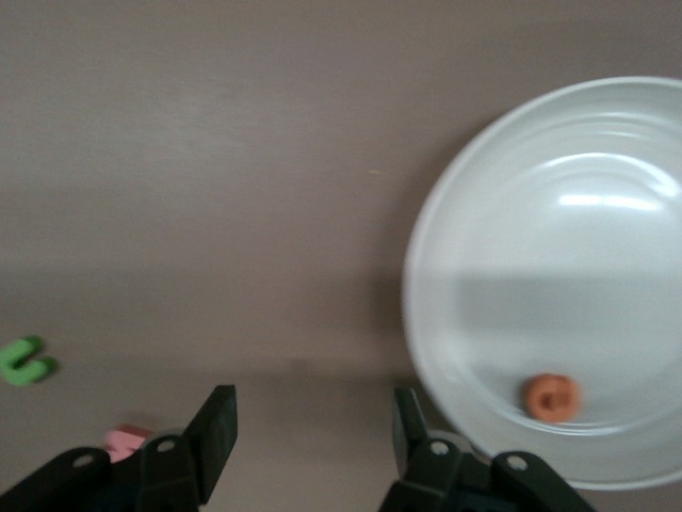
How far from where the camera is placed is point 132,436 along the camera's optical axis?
234mm

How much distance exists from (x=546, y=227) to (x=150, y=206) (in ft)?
0.690

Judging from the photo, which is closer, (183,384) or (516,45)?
(516,45)

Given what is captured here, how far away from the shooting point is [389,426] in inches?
9.12

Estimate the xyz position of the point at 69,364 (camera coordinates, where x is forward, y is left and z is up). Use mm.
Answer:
(237, 159, -62)

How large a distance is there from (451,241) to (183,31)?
0.578 ft

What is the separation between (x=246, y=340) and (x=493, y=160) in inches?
6.32

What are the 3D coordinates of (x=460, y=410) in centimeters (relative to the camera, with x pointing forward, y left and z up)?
(21.2, -6.0, -7.9)

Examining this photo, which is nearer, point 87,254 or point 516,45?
point 516,45

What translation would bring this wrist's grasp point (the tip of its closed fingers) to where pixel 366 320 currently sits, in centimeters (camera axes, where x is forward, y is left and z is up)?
(6.2, -2.3, 2.6)

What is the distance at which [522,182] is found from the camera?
0.207 metres

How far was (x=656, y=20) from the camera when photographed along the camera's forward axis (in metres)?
0.203

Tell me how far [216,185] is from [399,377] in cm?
14.4

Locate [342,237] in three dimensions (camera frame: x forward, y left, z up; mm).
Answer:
(221, 1, 11)

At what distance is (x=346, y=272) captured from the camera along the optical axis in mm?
223

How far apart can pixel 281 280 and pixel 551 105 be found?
0.157 meters

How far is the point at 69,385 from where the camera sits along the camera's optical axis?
0.238 m

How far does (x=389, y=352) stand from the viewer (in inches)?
8.93

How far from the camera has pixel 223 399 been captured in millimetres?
143

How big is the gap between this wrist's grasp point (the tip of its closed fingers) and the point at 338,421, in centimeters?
7.7

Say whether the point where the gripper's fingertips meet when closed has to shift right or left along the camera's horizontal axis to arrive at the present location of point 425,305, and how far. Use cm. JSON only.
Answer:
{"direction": "right", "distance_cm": 5.2}

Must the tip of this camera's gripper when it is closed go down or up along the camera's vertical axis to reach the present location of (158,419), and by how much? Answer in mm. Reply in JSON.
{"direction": "down", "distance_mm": 34}

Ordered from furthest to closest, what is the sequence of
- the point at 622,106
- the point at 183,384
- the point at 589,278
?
the point at 183,384 > the point at 589,278 > the point at 622,106

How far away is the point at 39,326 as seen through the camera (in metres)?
0.235

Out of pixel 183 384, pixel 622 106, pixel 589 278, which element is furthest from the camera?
pixel 183 384

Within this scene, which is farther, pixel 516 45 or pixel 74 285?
pixel 74 285

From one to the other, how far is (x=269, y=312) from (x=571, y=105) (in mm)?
183
